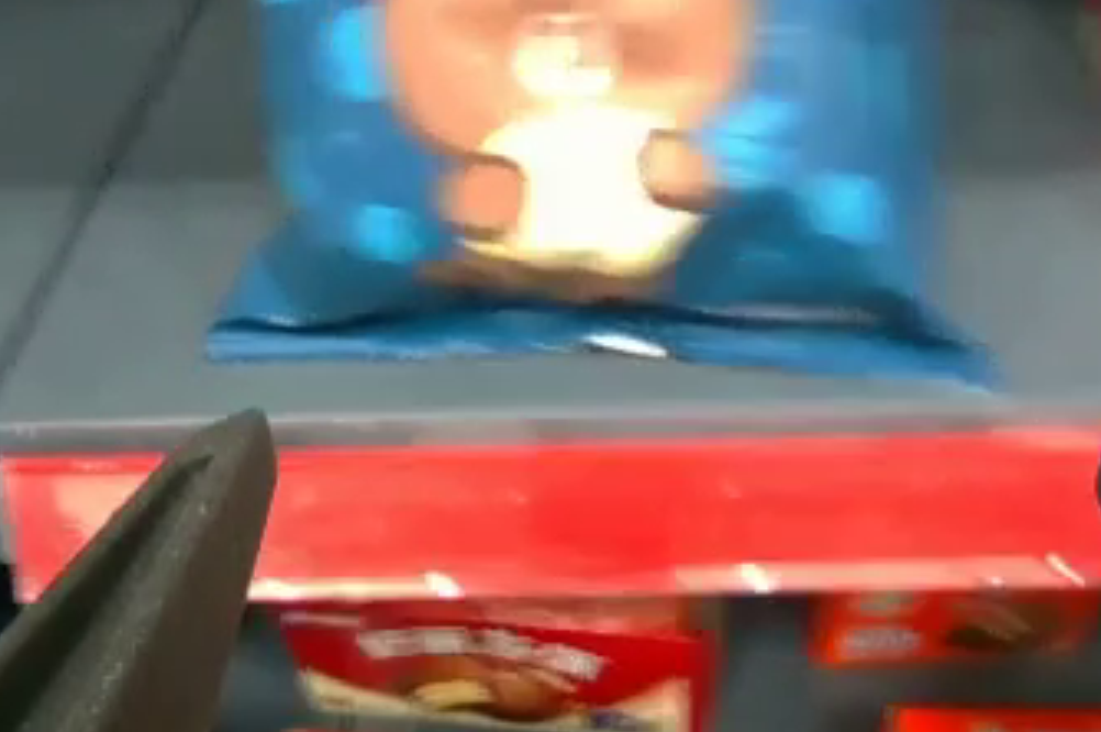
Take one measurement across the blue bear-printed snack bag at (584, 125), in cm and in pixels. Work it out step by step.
Real size ≈ 16.5 cm
Opposite edges: (272, 115), (927, 136)
Apparent size = √((927 - 272)² + (136 - 115)²) = 655 px
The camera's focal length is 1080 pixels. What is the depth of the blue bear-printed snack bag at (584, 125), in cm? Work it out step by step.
Distance = focal length · real size / apparent size = 1080 · 16.5 / 655 = 27.2 cm
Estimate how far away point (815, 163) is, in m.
0.26
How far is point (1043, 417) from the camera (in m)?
0.28
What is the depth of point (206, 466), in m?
0.11
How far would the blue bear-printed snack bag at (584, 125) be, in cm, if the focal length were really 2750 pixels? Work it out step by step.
Distance = focal length · real size / apparent size = 2750 · 16.5 / 655 = 69.3 cm
